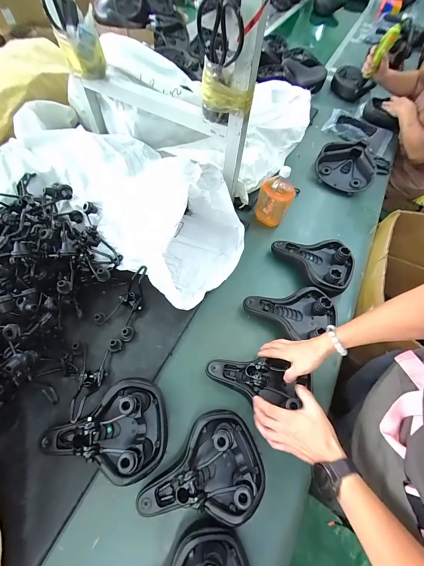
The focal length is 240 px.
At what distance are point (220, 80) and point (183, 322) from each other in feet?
1.899

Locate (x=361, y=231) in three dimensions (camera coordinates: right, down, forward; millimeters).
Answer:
(561, -195, 891)

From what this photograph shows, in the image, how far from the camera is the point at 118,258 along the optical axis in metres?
0.626

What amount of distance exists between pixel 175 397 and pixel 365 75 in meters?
1.732

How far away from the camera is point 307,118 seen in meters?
0.977

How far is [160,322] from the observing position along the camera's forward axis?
64.9cm

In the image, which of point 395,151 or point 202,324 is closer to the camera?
point 202,324

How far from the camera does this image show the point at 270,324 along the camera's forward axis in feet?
2.197

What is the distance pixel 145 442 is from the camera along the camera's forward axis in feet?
1.505

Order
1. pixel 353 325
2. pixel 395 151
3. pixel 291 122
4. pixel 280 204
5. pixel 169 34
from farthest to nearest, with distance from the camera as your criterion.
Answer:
1. pixel 169 34
2. pixel 395 151
3. pixel 291 122
4. pixel 280 204
5. pixel 353 325

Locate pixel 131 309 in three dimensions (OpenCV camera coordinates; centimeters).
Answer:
(-22.0, 7.3, 65.2)

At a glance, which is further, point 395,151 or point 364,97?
point 364,97

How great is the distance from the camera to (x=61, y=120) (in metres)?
0.829

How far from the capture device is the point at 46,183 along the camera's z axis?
0.696 m

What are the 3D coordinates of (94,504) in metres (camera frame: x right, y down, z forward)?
(-0.235, 0.444, 0.478)

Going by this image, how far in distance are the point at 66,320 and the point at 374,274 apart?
0.910 meters

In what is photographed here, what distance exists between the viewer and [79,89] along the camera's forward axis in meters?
0.735

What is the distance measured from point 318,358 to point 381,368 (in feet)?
0.613

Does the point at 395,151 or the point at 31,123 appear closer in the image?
the point at 31,123

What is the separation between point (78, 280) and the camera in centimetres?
63.6

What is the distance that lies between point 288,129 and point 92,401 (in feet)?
3.563

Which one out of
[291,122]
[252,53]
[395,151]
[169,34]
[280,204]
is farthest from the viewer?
[169,34]

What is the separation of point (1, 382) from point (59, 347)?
12.1cm
